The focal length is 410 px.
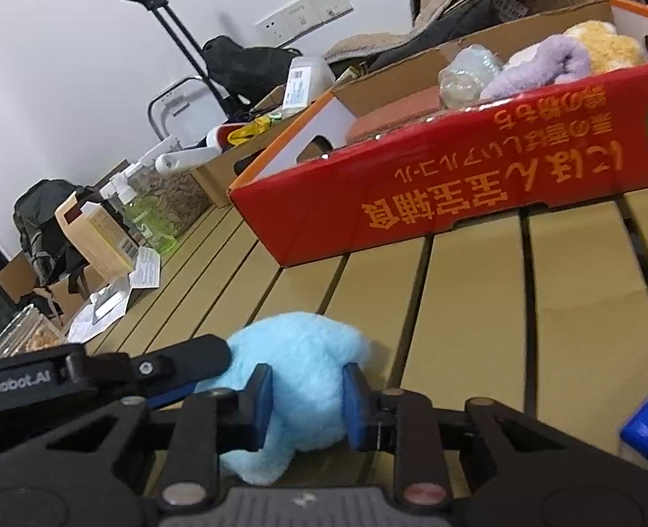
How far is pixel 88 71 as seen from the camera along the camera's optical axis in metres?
1.155

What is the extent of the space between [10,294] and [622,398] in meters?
1.920

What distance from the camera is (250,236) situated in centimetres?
40.2

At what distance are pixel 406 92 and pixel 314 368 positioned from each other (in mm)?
348

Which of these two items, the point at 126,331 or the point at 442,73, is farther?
the point at 126,331

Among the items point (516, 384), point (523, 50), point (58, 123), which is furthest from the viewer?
point (58, 123)

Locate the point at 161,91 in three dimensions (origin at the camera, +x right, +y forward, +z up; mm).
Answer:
(-513, 1154, 553)

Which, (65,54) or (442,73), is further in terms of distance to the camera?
(65,54)

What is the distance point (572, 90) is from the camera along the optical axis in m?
0.152

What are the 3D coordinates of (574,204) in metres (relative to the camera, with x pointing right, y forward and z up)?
(0.140, 0.196, 0.033)

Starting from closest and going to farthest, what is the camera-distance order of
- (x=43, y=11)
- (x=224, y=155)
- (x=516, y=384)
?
1. (x=516, y=384)
2. (x=224, y=155)
3. (x=43, y=11)

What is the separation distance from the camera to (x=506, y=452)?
6.4 centimetres

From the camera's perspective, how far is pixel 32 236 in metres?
1.275

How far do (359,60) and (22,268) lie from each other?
1632 millimetres

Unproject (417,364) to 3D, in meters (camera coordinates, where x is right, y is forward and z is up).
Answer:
(0.041, 0.171, -0.043)

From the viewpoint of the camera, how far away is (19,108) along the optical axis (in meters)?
1.325

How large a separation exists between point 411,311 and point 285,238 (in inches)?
4.53

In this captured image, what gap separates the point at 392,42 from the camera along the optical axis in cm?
49.1

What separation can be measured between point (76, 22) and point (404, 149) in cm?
143.1

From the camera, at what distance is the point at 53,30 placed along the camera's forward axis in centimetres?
106.0

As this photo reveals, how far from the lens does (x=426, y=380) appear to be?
0.161 meters

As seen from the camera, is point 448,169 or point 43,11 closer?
point 448,169

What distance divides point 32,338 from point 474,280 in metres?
0.360
